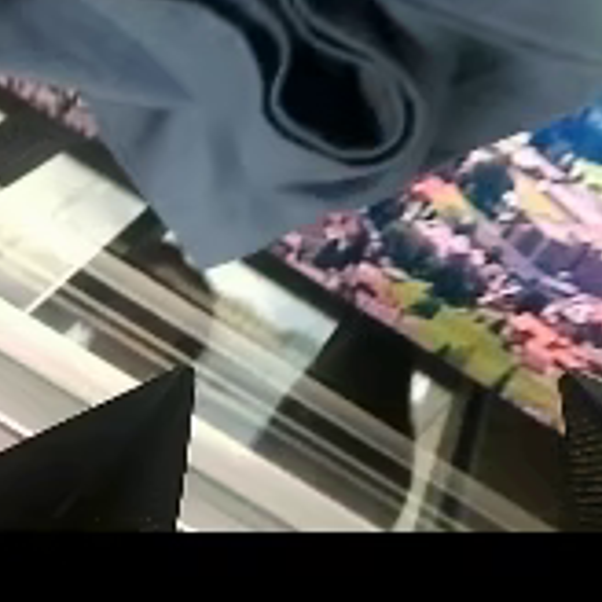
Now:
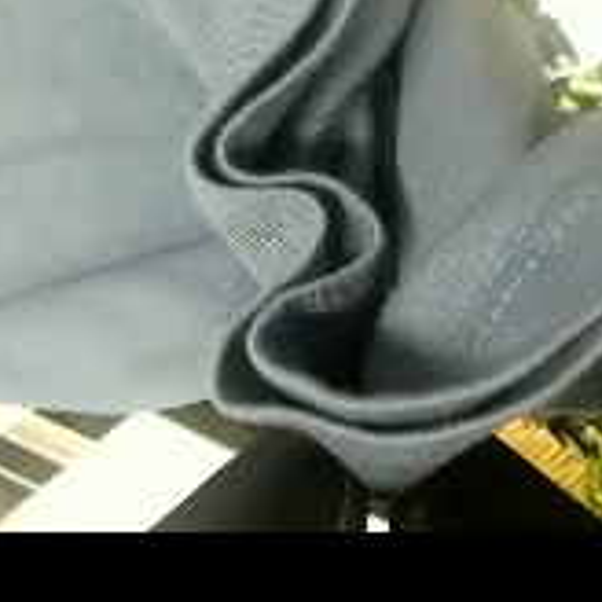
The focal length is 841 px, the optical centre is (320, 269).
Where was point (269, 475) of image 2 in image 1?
on the gripper
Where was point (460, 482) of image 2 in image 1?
on the gripper
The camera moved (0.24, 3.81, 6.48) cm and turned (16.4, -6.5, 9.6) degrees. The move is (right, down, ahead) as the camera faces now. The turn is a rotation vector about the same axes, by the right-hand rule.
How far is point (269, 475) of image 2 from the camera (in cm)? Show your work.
In image 1: it moves with the camera, so can't triangulate
Estimated depth ≈ 11.6 cm
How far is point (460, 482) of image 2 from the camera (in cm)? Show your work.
In image 1: it moves with the camera, so can't triangulate
Estimated depth ≈ 11.4 cm
